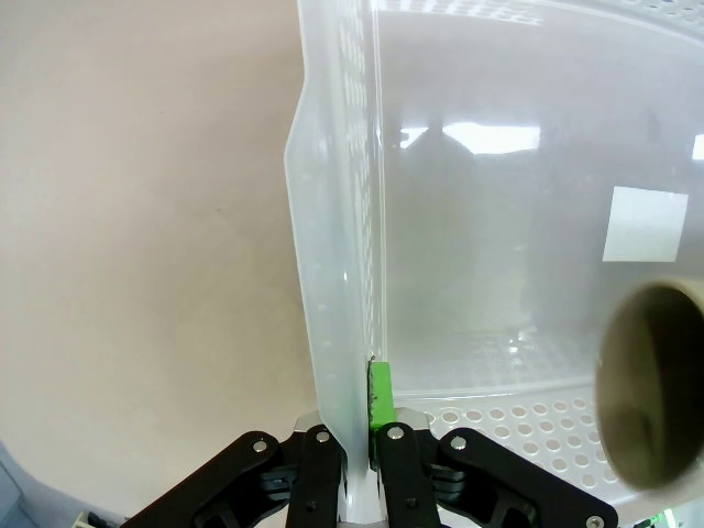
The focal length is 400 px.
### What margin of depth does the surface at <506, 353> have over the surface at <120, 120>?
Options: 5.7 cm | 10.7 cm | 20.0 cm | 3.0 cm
3.0 cm

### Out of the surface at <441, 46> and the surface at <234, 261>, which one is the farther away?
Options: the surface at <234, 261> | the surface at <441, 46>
the surface at <234, 261>

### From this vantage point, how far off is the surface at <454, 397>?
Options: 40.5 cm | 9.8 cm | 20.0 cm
20.0 cm

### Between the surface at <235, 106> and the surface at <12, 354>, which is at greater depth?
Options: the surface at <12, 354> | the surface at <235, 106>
the surface at <12, 354>

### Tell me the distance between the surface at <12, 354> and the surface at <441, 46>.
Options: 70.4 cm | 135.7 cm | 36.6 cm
36.6 cm

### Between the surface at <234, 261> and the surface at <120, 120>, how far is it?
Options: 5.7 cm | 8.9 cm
8.9 cm

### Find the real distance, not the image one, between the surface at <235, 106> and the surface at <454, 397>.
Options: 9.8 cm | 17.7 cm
17.7 cm

